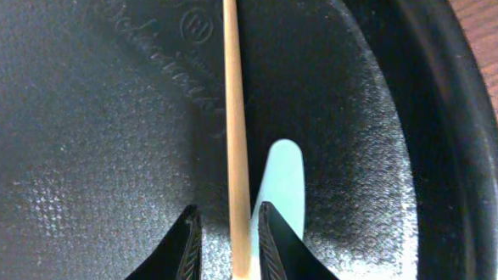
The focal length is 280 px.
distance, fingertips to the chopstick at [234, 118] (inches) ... 1.5
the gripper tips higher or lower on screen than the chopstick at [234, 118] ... lower
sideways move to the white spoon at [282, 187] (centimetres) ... right by 1.9
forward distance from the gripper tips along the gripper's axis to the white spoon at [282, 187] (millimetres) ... 11
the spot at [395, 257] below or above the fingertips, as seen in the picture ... below
